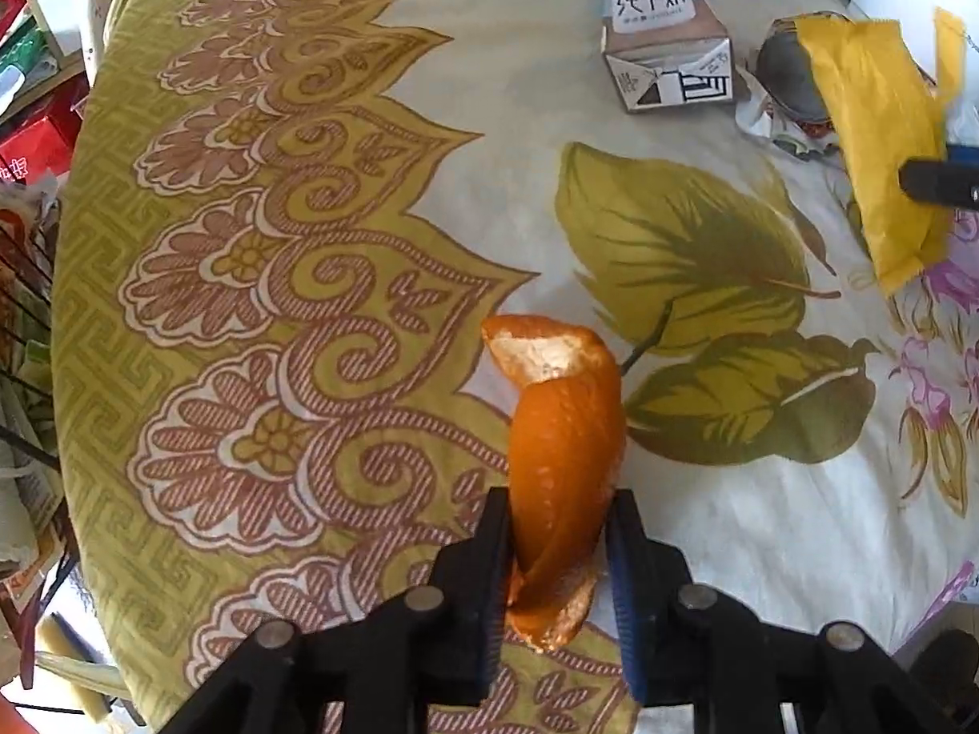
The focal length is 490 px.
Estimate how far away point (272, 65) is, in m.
0.147
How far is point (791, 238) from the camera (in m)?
0.182
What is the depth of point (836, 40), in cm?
14.1
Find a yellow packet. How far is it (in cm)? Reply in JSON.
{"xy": [880, 119], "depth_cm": 14.5}
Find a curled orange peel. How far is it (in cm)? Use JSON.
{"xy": [563, 423], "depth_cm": 10.1}
